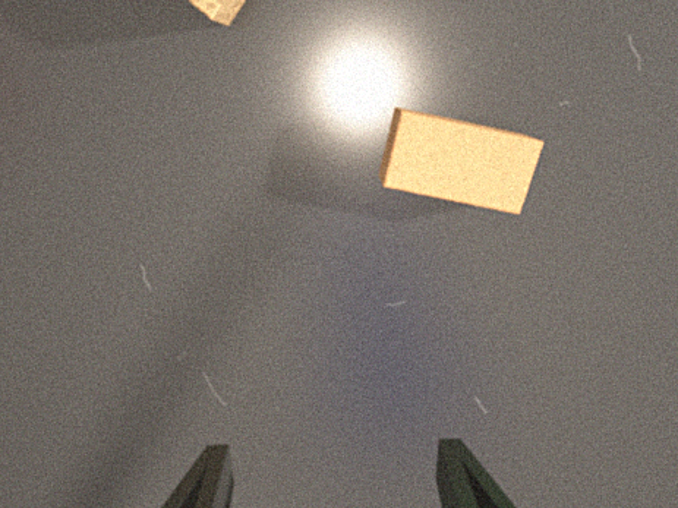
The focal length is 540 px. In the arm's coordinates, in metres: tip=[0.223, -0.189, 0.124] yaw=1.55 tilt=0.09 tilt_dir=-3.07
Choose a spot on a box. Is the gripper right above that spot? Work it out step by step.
Box: at (457, 160)
Where the gripper would land: (331, 203)
Offset right in the picture ≈ 0.061 m
Offset up in the picture ≈ 0.027 m
Picture right, in the arm's axes = (cos(yaw), sin(yaw)) = (cos(1.55), sin(1.55)) = (0.021, 1.000)
Picture up, in the arm's axes = (-sin(yaw), cos(yaw)) = (-1.000, 0.021)
Move = offset right × picture right + offset up × picture up = 0.061 × (0.021, 1.000) + 0.027 × (-1.000, 0.021) = (-0.026, 0.062) m
Goal = tip + move = (0.223, -0.189) + (-0.026, 0.062) = (0.197, -0.127) m
Distance to move = √((-0.026)² + 0.062²) = 0.067 m
Lined up (within 0.02 m)? 0.067 ≥ 0.02, so no
